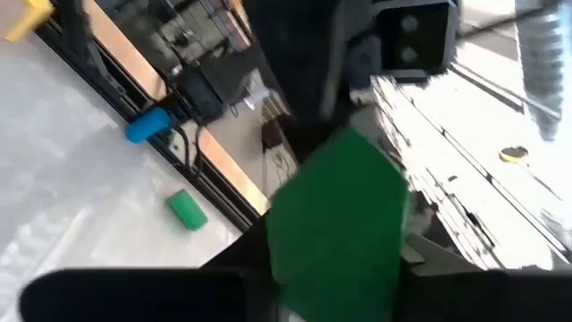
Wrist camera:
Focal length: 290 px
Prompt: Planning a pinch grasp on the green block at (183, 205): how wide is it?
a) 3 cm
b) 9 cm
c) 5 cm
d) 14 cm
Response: a) 3 cm

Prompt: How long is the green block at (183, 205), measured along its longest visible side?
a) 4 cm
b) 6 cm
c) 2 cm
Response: b) 6 cm

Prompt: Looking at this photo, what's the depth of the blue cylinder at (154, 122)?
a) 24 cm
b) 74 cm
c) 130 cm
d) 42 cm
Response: d) 42 cm

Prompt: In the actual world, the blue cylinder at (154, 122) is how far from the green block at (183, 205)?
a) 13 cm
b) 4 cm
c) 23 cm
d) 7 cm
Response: a) 13 cm

